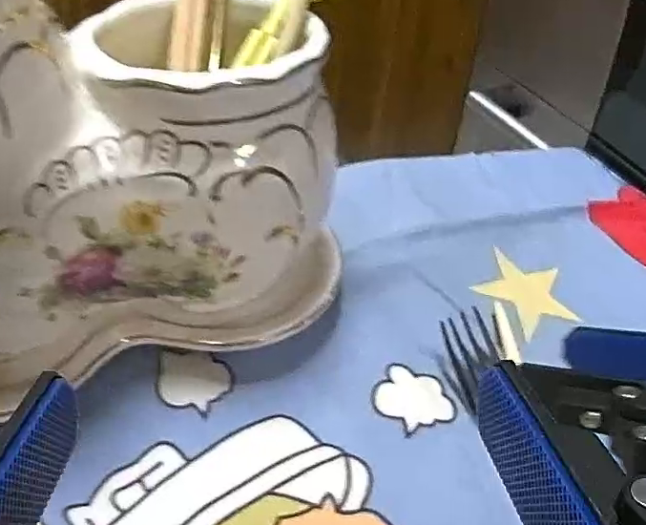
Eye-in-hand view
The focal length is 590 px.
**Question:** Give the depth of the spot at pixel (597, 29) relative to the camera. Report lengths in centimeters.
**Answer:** 51.0 cm

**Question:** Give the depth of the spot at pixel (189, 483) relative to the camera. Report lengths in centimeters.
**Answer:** 18.3 cm

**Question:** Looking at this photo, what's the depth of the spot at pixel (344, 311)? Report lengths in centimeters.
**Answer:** 24.6 cm

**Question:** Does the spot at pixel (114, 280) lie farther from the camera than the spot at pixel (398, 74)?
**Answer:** no

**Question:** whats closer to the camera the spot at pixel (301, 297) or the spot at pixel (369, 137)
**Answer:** the spot at pixel (301, 297)

